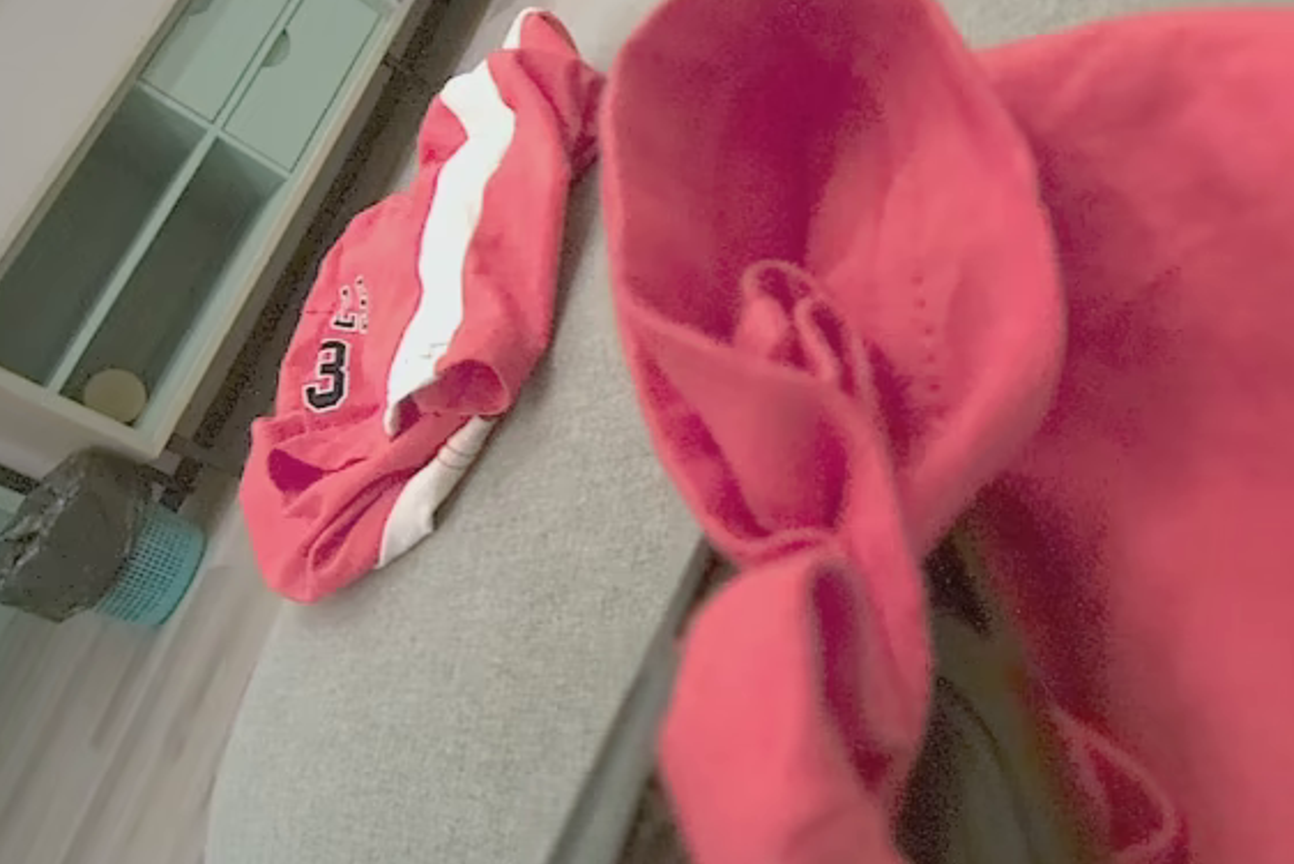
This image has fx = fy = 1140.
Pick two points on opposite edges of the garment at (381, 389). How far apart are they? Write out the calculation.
True size ≈ 21.7 cm
Edges: (267, 579), (582, 61)
Size in pixels = √((582 − 267)² + (579 − 61)²) = 606 px
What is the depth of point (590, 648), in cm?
26.9
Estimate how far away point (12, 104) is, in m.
2.16
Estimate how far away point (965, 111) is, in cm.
10.0
